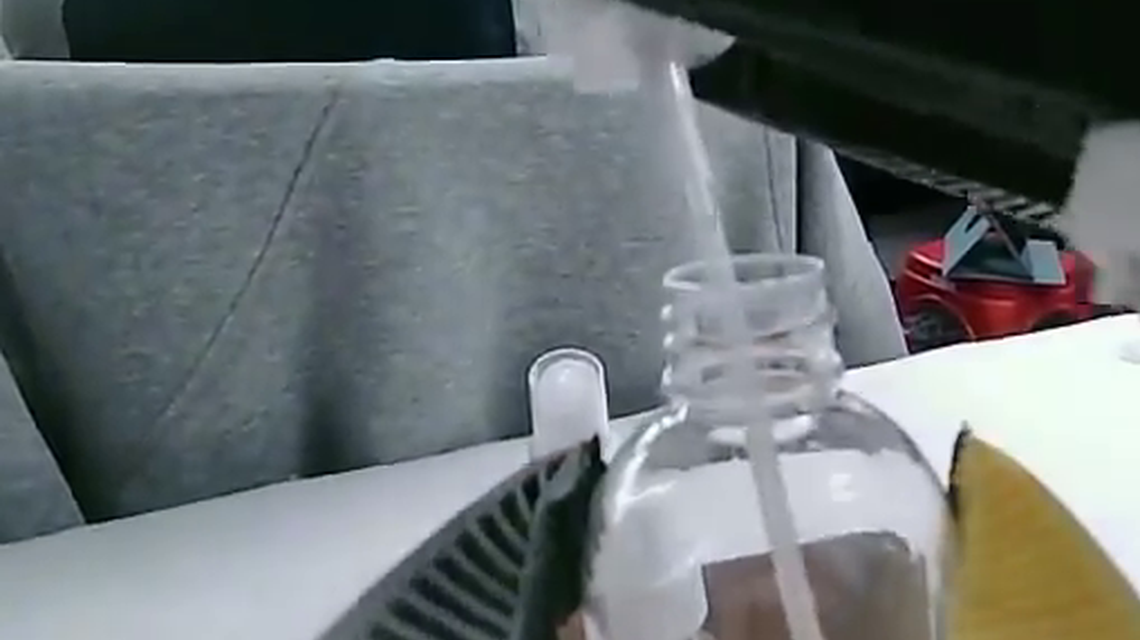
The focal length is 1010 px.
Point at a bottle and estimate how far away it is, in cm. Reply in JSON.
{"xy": [679, 513], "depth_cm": 10.7}
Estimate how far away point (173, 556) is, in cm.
41.6
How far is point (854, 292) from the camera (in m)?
0.608
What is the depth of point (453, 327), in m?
0.498
